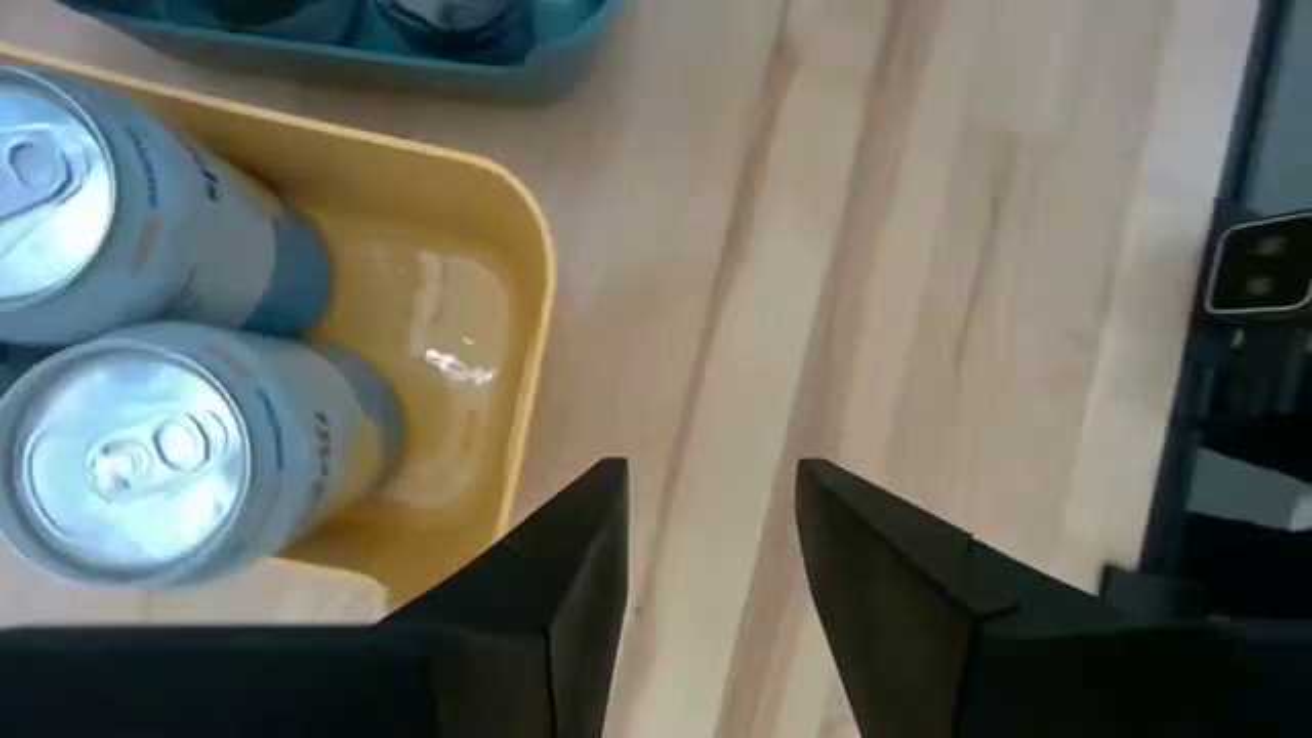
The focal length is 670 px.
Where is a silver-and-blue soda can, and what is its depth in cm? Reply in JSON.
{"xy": [197, 437], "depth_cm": 14.8}
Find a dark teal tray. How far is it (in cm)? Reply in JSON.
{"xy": [376, 62], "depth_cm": 23.0}
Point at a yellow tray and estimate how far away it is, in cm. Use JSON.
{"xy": [425, 214], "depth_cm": 25.4}
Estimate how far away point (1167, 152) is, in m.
0.318
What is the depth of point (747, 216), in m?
0.291
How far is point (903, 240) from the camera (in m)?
0.300
